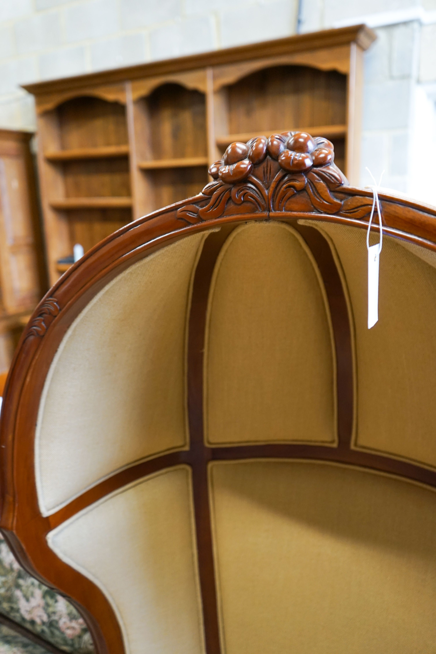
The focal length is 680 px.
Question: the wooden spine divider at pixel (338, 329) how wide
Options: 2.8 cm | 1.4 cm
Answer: 2.8 cm

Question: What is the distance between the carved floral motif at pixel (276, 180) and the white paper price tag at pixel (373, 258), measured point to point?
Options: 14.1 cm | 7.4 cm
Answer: 14.1 cm

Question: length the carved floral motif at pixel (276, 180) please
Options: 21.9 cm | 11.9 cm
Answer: 21.9 cm

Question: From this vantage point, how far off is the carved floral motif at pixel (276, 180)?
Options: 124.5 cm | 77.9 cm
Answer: 77.9 cm

